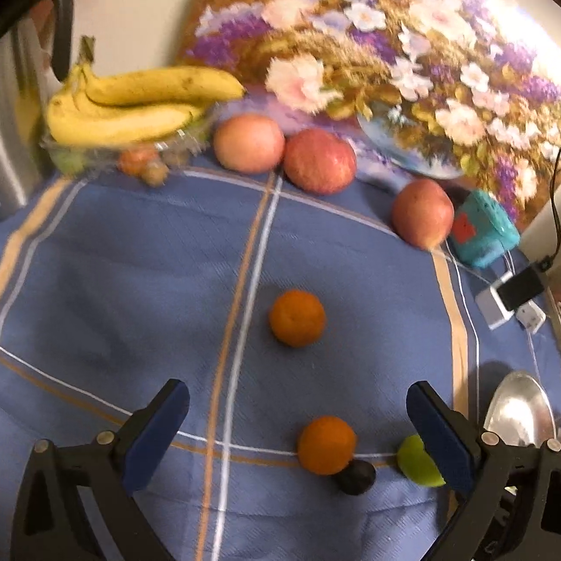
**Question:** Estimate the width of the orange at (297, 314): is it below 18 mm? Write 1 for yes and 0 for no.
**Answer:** 0

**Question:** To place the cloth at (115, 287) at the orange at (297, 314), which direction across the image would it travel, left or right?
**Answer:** right

